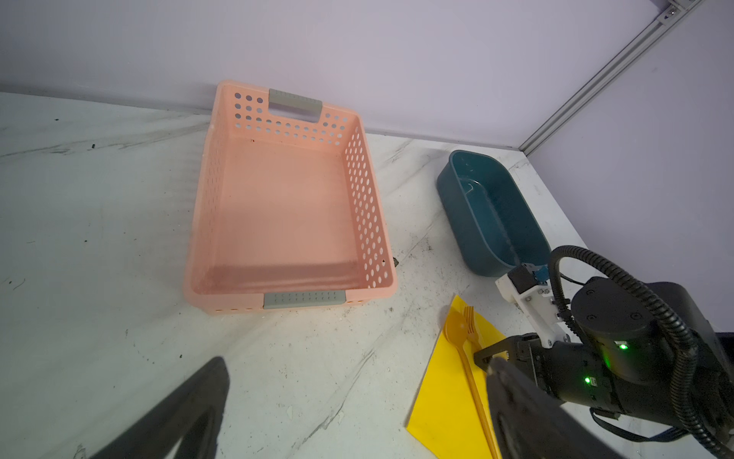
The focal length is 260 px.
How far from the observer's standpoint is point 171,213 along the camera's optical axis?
0.325m

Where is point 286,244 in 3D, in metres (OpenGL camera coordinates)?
(-0.102, -0.025, -0.357)

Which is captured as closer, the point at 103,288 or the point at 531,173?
the point at 103,288

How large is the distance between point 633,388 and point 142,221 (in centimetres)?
52.3

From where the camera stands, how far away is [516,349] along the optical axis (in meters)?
0.300

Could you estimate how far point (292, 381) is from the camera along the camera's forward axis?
284 mm

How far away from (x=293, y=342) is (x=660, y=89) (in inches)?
35.37

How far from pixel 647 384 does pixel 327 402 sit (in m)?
0.284

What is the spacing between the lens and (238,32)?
1.221 ft

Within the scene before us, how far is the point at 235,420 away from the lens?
0.251m

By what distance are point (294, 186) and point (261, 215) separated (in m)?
0.074

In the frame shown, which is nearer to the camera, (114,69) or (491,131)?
(114,69)

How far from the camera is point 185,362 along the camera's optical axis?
10.19 inches

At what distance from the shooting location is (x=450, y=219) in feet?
1.634

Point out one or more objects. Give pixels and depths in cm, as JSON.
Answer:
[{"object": "blue tub", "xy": [488, 214], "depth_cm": 55.8}, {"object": "pink basket", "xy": [278, 207], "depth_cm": 38.1}]

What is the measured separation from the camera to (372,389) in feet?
1.012

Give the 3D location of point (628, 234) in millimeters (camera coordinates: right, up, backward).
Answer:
(650, -20, -623)

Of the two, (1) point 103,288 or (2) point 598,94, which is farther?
(2) point 598,94
